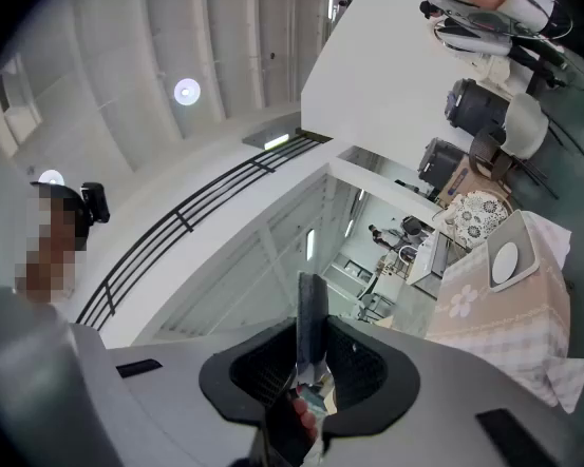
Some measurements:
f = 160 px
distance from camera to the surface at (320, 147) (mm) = 2690
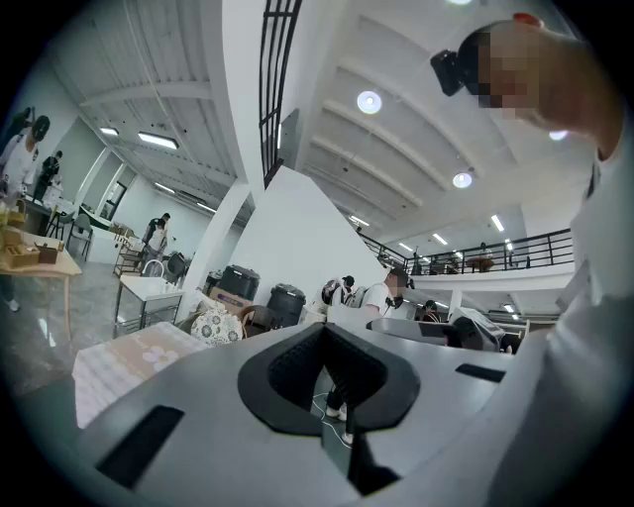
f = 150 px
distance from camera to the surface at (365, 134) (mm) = 4056
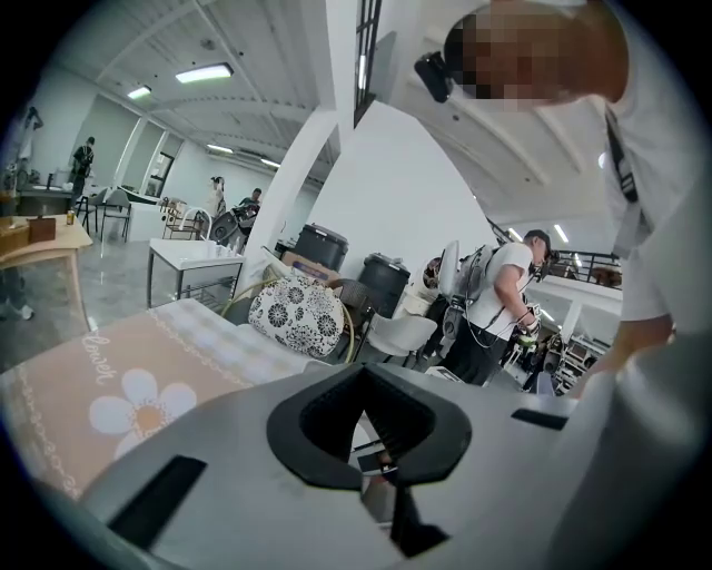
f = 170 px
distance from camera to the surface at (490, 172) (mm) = 4244
